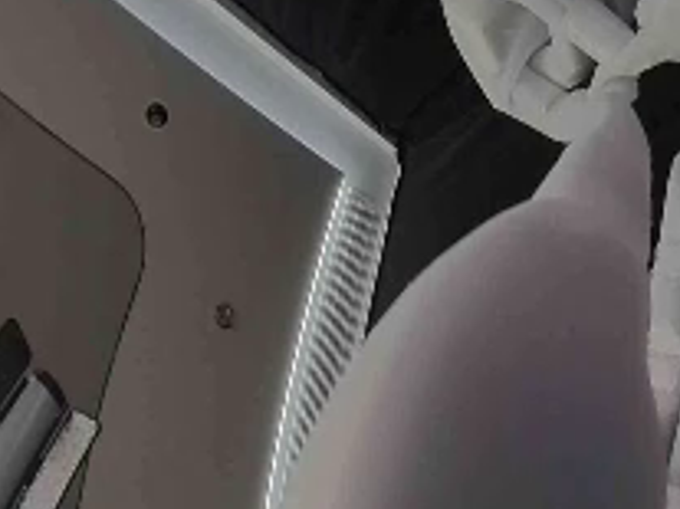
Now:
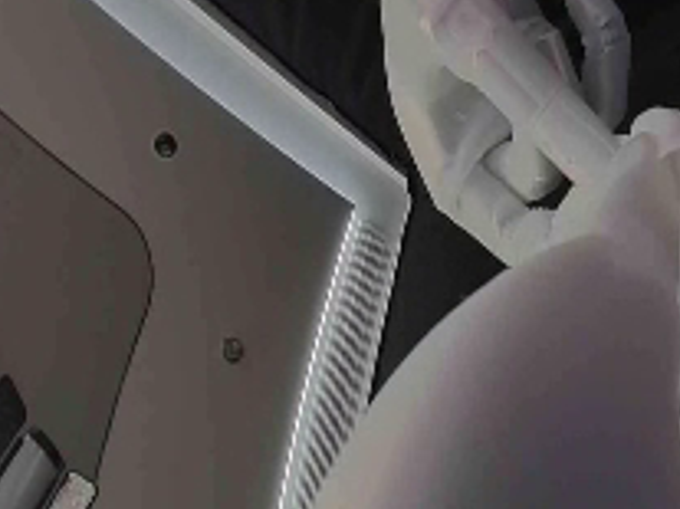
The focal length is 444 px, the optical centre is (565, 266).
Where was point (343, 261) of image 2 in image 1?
[333, 228]
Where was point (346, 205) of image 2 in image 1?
[335, 172]
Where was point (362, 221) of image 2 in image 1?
[352, 188]
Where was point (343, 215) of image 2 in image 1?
[332, 182]
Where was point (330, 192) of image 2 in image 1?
[318, 159]
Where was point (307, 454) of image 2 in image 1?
[297, 426]
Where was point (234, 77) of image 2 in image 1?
[224, 47]
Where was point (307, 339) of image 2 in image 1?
[297, 308]
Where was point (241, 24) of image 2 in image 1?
out of view
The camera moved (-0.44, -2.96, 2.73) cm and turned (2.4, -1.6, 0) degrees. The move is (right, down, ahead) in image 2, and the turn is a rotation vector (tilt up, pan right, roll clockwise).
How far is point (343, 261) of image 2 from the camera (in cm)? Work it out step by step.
Match in image 1: (333, 228)
Lens distortion: too large to triangulate
Depth ~ 138.2 cm
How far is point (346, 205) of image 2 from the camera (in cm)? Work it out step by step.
Match in image 1: (335, 172)
Lens distortion: too large to triangulate
Depth ~ 144.4 cm
